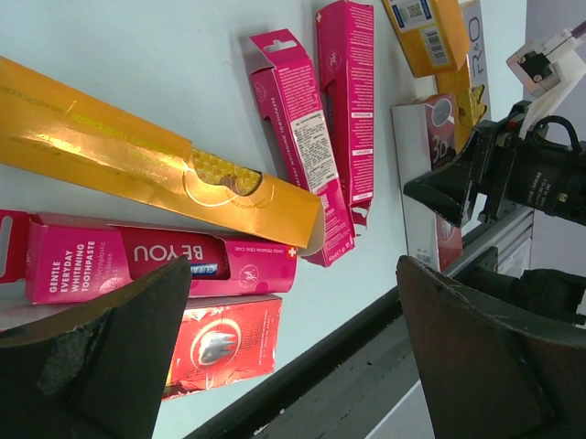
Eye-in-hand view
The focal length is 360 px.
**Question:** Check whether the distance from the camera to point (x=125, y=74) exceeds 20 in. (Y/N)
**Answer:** N

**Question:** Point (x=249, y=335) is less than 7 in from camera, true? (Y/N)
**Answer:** N

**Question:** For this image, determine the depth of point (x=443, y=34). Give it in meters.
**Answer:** Maybe 0.341 m.

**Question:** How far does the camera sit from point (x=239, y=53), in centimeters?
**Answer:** That's 25.1 cm.

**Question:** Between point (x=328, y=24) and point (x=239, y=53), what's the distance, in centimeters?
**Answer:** Straight line: 8.1 cm.

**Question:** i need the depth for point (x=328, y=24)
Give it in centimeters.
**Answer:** 28.1 cm, roughly.

